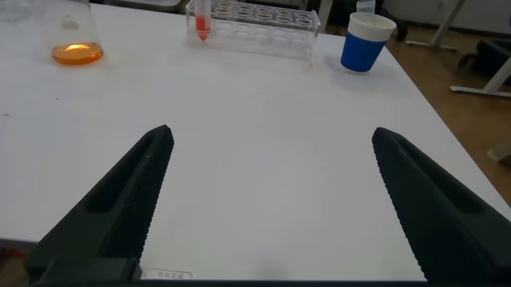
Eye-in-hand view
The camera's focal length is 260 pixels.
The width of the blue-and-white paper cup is 6.3 centimeters.
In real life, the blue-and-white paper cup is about 9.9 centimeters long.
